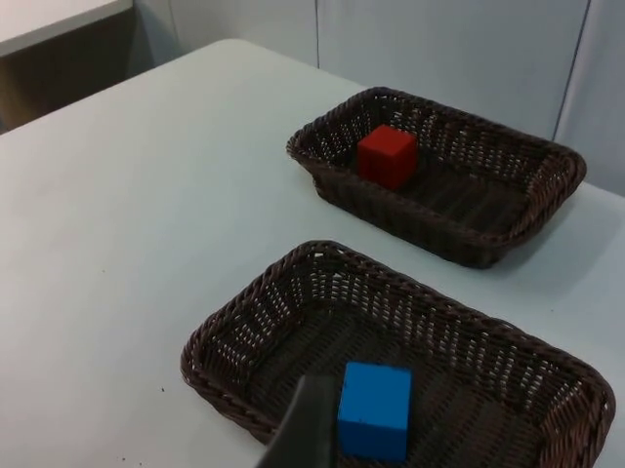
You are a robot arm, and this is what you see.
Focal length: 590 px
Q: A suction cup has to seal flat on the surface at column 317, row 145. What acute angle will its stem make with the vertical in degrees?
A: 75 degrees
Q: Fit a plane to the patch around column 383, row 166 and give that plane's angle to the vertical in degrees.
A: 1 degree
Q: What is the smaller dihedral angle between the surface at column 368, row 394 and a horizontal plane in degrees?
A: 3 degrees
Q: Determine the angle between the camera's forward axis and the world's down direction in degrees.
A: 49 degrees
